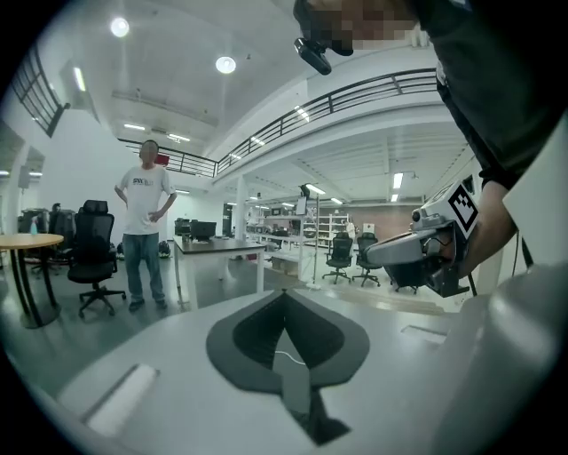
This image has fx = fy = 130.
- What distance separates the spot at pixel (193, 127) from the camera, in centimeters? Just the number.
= 420
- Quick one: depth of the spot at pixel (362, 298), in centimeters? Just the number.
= 215
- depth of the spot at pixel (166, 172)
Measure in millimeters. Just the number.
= 1154
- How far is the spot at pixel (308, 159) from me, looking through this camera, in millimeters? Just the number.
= 3176
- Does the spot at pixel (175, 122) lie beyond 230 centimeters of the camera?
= yes
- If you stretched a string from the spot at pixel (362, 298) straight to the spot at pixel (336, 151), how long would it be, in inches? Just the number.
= 121
